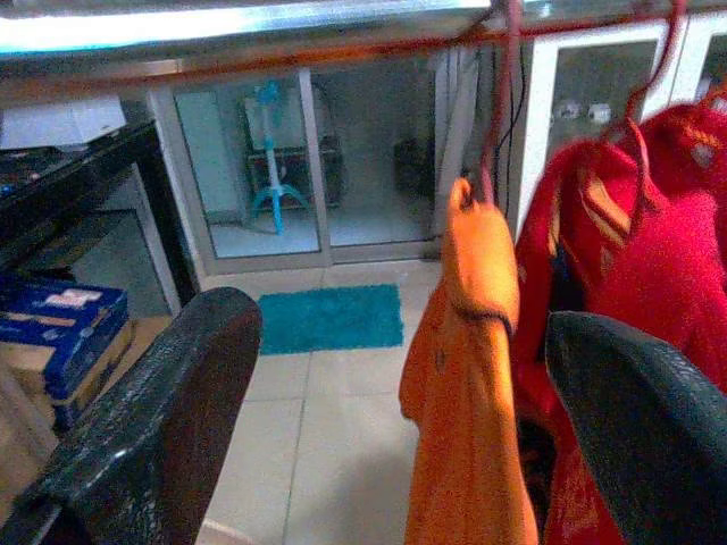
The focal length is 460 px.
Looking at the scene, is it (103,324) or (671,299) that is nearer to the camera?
(671,299)

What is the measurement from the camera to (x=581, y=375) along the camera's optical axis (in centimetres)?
9.0

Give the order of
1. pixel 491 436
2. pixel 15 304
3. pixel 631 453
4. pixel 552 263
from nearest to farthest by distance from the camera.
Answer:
pixel 631 453, pixel 491 436, pixel 552 263, pixel 15 304

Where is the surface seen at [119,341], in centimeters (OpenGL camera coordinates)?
(-50.6, -14.3, -93.7)

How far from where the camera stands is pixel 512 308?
18.5 centimetres

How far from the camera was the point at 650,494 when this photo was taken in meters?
0.070

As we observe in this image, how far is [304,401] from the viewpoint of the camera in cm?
117.8

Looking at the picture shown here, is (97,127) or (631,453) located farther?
(97,127)

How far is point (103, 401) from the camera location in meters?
0.064

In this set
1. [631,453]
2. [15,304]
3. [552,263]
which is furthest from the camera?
[15,304]

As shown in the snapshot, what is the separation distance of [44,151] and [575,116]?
48.04 inches

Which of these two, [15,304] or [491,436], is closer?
[491,436]

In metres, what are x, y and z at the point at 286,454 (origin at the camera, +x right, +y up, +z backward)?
(-0.187, -0.418, -1.052)

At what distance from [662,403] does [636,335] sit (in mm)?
16

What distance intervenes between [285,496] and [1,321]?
0.622 meters

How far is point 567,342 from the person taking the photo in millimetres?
95

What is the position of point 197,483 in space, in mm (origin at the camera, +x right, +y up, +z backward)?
(-27, -33, -72)

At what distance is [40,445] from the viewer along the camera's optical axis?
2.067 feet

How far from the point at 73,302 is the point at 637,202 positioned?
3.053 feet

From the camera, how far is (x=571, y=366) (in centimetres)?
9.3

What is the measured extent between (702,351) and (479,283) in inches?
4.37

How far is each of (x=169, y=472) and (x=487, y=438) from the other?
135 mm

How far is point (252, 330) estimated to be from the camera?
9.6 cm
